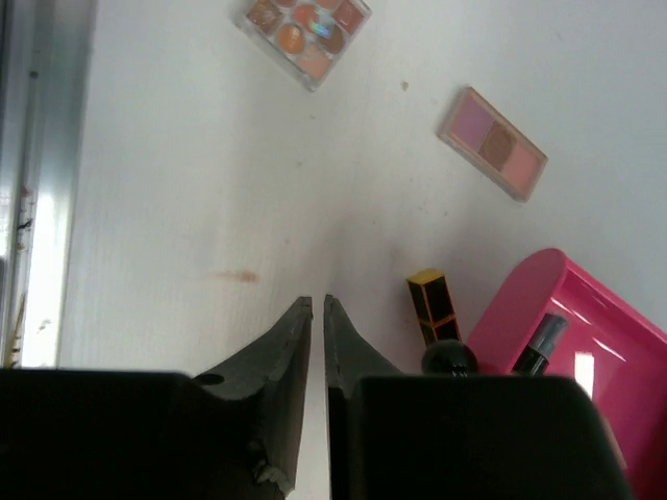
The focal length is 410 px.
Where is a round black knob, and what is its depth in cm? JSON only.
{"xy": [452, 358], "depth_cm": 21.3}
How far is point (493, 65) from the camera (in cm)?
33.3
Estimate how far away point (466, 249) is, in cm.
35.0
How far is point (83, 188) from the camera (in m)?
0.239
